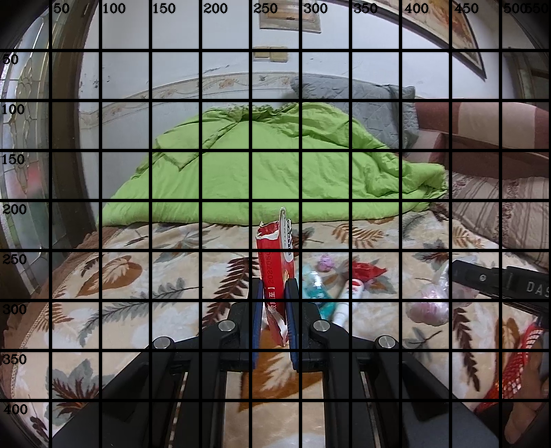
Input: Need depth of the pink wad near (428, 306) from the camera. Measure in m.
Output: It's about 0.121 meters away.
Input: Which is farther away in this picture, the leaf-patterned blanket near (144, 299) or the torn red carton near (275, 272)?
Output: It's the leaf-patterned blanket.
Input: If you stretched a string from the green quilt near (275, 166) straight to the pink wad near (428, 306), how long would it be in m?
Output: Looks like 0.587 meters.
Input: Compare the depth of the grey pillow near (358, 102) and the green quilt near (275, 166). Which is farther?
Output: It would be the grey pillow.
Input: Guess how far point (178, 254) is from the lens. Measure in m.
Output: Maybe 0.415 meters.
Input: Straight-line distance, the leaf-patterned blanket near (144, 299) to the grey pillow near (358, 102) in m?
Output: I'd say 1.017 meters.
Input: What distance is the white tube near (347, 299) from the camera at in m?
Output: It's 0.252 meters away.
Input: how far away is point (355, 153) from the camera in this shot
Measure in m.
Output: 0.710 meters, roughly.
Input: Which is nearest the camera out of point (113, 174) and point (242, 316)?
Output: It looks like point (242, 316) is nearer.
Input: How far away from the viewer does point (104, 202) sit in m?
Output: Point (104, 202) sits about 0.872 meters away.
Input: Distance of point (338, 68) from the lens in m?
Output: About 0.802 meters from the camera.
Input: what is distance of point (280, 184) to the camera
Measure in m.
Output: I'd estimate 0.622 meters.
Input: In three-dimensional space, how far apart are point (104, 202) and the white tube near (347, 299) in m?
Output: 1.212 meters
